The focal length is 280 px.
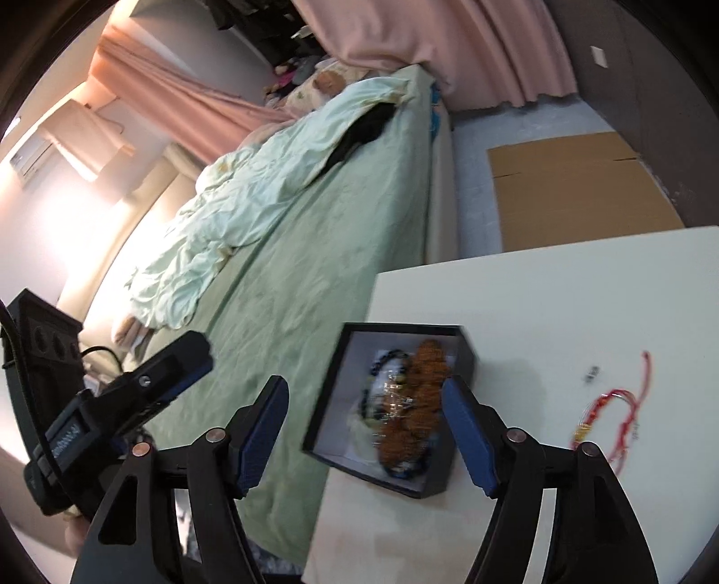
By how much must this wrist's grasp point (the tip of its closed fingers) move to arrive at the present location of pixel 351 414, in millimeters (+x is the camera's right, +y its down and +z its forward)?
(-12, 57, 107)

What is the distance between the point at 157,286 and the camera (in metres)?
0.96

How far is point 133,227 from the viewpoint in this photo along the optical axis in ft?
4.83

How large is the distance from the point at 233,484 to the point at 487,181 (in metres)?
1.15

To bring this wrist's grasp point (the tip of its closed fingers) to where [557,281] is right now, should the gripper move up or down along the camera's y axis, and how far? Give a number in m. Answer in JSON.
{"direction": "up", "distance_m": 0.061}

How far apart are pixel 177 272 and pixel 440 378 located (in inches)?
42.04

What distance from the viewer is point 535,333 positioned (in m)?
0.19

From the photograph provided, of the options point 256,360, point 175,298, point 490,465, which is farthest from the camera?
point 175,298

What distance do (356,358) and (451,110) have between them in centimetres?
155.0

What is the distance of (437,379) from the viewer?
6.49 inches

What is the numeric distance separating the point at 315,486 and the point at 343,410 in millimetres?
95

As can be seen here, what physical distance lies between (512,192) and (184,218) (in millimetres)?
1455

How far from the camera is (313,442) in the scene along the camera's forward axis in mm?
200

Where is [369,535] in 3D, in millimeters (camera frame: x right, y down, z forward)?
(5, 191, 177)

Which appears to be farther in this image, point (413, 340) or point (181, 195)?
point (181, 195)

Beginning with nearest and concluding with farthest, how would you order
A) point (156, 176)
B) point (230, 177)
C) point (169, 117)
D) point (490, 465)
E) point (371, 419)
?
point (490, 465), point (371, 419), point (230, 177), point (169, 117), point (156, 176)

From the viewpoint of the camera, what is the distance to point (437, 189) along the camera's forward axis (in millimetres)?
650

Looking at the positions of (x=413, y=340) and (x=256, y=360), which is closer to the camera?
(x=413, y=340)

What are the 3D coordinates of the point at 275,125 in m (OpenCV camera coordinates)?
(-0.533, -1.112, 1.347)

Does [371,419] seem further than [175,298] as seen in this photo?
No

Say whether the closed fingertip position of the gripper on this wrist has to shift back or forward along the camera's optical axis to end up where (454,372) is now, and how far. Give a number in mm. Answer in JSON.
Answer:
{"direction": "forward", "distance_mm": 35}

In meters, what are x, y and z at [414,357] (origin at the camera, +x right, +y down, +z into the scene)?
(0.043, 0.040, 0.224)

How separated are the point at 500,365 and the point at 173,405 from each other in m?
0.65

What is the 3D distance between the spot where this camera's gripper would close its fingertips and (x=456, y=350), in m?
0.07

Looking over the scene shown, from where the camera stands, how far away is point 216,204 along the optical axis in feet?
3.20

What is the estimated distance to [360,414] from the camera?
0.24 m

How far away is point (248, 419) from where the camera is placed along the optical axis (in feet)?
0.27
